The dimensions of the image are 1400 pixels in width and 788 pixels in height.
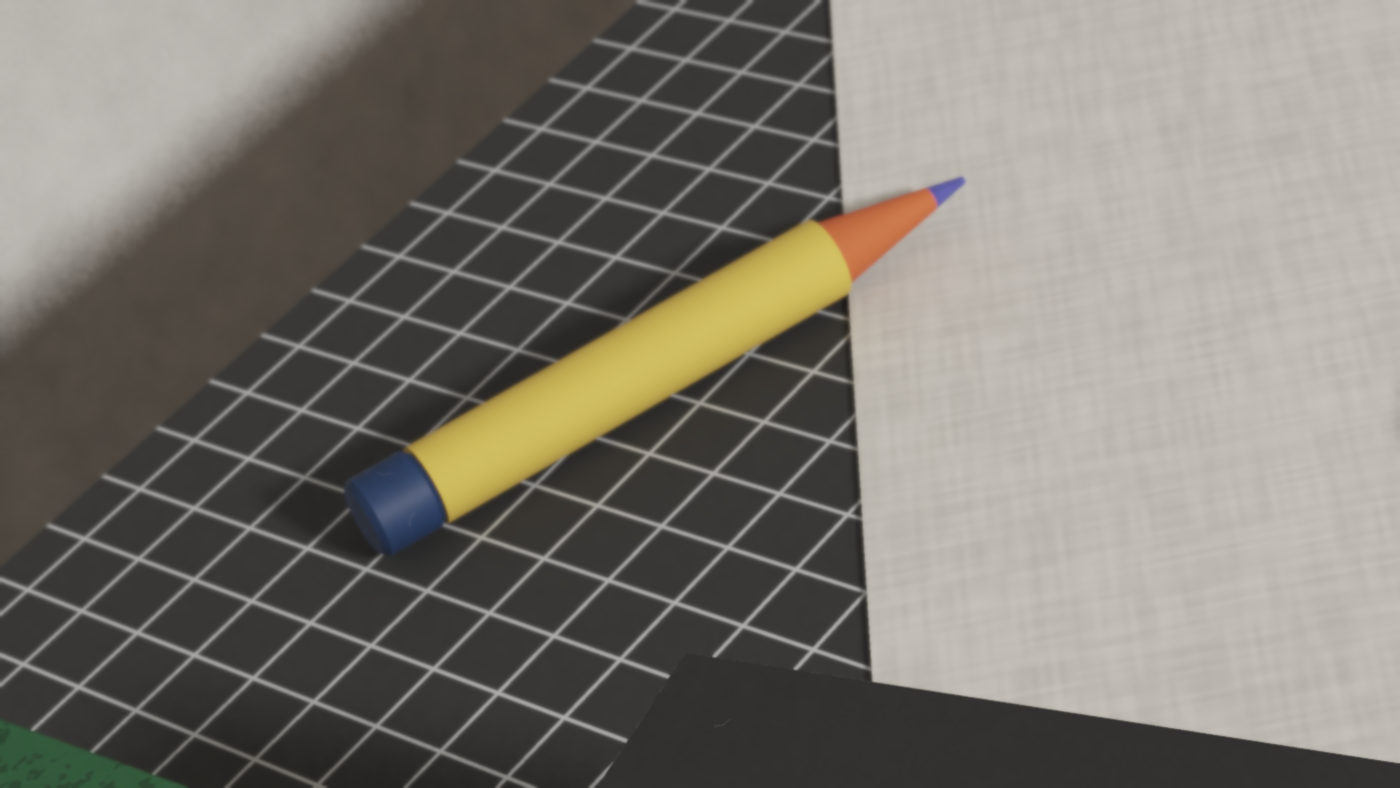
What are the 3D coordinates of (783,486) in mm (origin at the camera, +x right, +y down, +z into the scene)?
(12, 13, 527)

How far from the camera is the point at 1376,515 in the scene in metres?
0.489

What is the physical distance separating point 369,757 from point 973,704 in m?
0.139

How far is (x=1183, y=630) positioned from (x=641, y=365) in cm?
10.1

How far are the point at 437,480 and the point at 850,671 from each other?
0.074m

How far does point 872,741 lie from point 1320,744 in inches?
3.63

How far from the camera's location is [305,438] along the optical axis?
56.7cm

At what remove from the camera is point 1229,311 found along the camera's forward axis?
1.744 ft

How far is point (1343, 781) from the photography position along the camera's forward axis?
14.39 inches

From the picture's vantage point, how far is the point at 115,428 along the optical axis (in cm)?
80.5

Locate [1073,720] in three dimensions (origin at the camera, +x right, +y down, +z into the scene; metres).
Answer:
(0.039, 0.034, 0.382)

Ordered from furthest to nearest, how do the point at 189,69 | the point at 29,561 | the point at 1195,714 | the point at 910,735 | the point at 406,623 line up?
the point at 189,69, the point at 29,561, the point at 406,623, the point at 1195,714, the point at 910,735

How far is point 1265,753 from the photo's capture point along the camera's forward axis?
0.371 metres

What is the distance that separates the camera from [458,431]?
1.753 feet

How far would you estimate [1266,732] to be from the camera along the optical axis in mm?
462

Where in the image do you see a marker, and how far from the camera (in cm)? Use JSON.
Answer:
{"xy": [627, 371], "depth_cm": 54.0}

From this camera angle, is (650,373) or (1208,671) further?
(650,373)

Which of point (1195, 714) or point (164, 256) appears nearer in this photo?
point (1195, 714)
